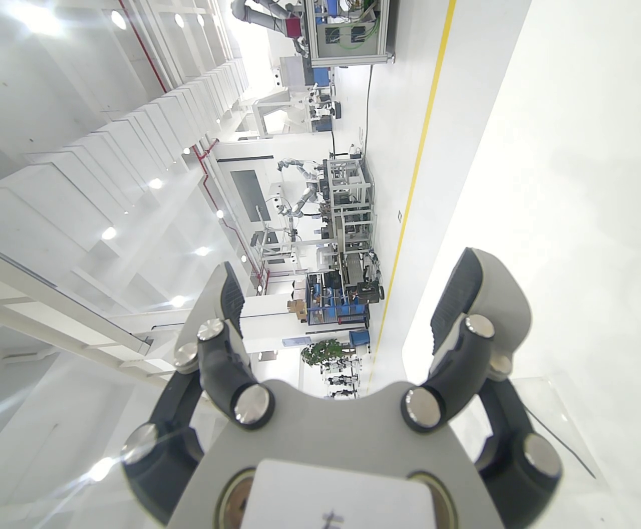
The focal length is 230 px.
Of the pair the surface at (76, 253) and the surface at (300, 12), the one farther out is the surface at (76, 253).
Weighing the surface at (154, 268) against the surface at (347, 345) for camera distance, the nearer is the surface at (154, 268).
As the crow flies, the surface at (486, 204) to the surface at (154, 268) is 5.88m.
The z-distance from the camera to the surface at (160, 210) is 4.31m.
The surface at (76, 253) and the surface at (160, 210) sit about 1.61m from each other.
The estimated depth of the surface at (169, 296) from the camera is 4.94m.
